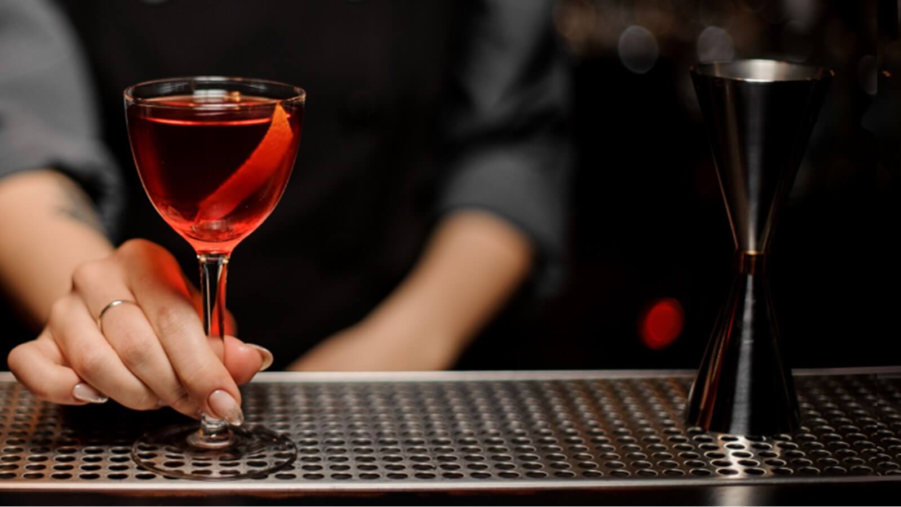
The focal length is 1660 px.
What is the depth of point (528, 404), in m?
0.67
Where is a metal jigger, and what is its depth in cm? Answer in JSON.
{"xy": [753, 203], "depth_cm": 62.1}
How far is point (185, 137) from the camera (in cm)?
59.8
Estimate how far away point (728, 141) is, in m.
0.61
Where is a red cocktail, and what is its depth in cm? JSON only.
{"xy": [214, 210], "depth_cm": 61.2}
